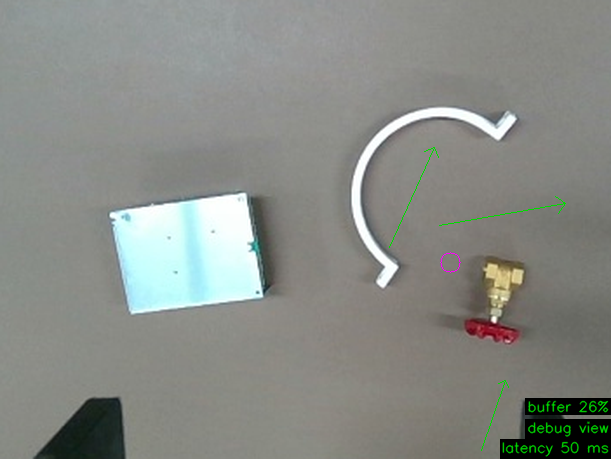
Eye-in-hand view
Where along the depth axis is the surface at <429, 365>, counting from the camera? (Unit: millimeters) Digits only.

661

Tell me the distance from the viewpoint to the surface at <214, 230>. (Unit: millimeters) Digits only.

628

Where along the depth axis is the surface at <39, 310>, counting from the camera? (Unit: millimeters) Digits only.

708

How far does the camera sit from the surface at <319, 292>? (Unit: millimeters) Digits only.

663

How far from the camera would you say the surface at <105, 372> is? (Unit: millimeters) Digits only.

711

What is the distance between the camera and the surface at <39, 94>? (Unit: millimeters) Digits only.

665

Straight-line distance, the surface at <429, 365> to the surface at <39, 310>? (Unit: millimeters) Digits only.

393

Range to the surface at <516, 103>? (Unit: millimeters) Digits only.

601

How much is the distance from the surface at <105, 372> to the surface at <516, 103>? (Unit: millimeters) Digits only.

485

